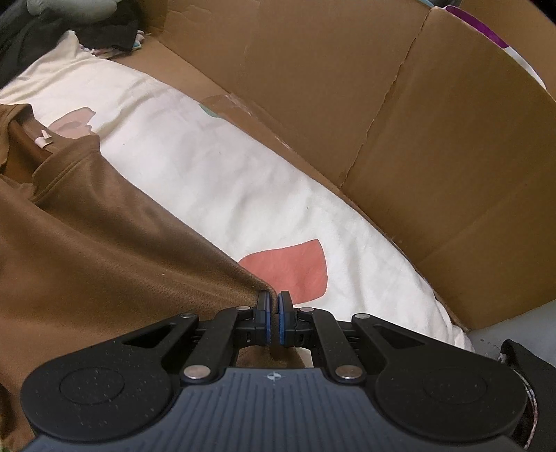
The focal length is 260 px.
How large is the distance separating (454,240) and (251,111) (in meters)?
0.270

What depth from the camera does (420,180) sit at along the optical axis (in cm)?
18.8

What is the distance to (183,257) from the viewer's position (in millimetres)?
148

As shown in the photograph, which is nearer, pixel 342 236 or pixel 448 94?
pixel 448 94

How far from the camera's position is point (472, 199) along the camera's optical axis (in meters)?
0.157

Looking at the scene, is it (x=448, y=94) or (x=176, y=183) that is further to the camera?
(x=176, y=183)

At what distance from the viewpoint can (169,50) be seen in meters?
0.366

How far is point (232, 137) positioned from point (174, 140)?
6.1 cm

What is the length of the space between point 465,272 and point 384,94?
0.169 metres

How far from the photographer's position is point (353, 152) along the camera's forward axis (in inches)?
8.93

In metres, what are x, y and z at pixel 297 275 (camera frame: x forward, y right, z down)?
(0.190, 0.014, 0.028)

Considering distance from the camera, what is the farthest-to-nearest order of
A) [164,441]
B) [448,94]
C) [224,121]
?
[224,121] → [448,94] → [164,441]

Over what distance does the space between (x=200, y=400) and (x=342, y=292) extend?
0.520 feet

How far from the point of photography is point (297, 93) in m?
0.234

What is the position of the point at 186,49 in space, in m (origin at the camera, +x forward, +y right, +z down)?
(0.339, -0.159, -0.322)

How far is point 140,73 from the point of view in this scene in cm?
27.6

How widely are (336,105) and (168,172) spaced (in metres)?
0.161

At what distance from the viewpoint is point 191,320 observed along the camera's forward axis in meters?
0.082

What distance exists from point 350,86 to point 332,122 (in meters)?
0.045

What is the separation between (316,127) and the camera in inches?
9.60

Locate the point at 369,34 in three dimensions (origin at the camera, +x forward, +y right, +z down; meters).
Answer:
(0.140, 0.068, -0.151)

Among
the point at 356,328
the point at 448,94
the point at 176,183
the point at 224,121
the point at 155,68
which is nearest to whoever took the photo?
the point at 356,328

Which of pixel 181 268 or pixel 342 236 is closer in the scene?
pixel 181 268
